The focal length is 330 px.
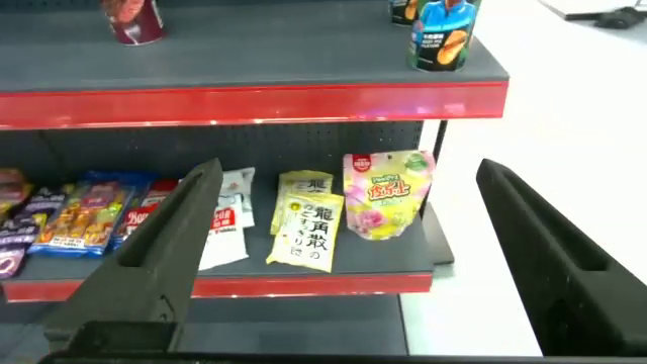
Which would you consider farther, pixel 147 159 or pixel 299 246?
pixel 147 159

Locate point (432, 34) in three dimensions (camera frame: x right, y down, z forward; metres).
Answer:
(0.111, -0.154, 0.342)

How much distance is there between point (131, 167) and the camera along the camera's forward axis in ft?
2.782

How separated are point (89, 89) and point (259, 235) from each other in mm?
441

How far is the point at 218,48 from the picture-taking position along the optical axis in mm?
441

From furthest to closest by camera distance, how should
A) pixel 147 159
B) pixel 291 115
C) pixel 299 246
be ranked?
pixel 147 159 → pixel 299 246 → pixel 291 115

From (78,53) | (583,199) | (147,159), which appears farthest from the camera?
(583,199)

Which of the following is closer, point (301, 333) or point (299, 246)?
point (299, 246)

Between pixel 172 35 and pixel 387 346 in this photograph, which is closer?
pixel 172 35

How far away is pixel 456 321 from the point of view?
3.711 ft

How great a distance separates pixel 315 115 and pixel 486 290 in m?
1.123

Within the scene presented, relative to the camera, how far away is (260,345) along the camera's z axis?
97.2cm

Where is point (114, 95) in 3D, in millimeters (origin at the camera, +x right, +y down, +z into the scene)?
(-232, -99, 367)

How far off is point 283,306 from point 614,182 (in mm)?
1671

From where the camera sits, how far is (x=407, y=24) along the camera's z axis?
18.75 inches

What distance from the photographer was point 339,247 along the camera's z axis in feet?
2.339

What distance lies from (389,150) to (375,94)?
1.558ft

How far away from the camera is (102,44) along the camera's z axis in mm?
471

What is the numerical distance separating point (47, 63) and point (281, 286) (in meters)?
0.517

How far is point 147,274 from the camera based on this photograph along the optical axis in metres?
0.075

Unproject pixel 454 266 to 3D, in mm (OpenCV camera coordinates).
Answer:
(494, 310, 1265)

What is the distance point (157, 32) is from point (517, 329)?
1.299 m

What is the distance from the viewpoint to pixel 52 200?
80.6 cm
